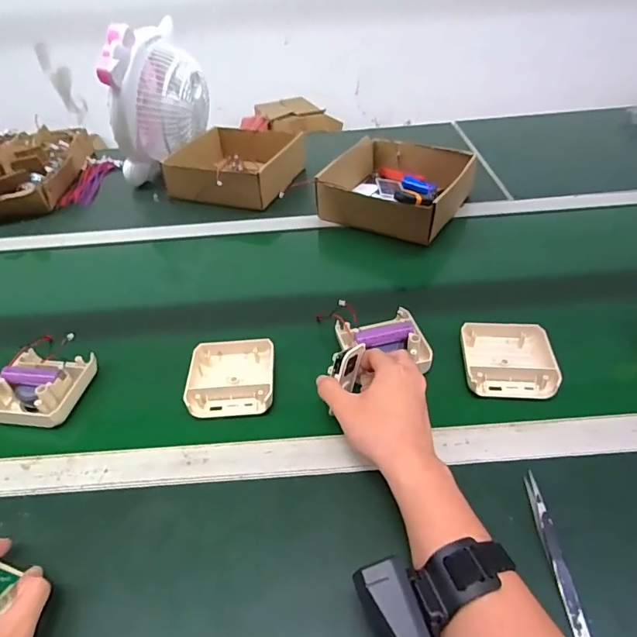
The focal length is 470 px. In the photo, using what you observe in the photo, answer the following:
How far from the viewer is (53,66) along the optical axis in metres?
2.058

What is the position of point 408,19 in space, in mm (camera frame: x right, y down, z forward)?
(378, -1262, 2002)

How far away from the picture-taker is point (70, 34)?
2.004m

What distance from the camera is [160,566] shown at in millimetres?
386

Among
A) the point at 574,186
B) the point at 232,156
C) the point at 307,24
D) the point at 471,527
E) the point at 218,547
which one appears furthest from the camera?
the point at 307,24

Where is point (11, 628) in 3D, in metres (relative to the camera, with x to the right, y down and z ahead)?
(-0.209, 0.210, 0.322)

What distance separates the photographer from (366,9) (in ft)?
6.449

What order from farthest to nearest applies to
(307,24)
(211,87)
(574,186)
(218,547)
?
1. (211,87)
2. (307,24)
3. (574,186)
4. (218,547)

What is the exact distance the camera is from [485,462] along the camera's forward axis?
1.451ft

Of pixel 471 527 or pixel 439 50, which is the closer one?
pixel 471 527

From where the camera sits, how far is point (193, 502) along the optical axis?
0.425 metres

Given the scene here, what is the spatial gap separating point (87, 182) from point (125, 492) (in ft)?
2.374

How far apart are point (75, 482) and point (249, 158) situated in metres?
0.720

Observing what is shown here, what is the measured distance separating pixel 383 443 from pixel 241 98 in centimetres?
225.3

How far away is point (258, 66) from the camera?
2.162 m

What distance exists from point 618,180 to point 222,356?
1017 mm

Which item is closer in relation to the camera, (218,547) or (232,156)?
(218,547)

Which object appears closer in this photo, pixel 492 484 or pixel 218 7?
pixel 492 484

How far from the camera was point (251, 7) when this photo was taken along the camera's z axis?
2053mm

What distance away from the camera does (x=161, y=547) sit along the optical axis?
15.63 inches

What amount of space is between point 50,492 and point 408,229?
1.827ft

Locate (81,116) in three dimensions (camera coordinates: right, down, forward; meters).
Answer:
(-1.107, -0.944, 2.216)

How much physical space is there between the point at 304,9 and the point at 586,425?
2122 millimetres
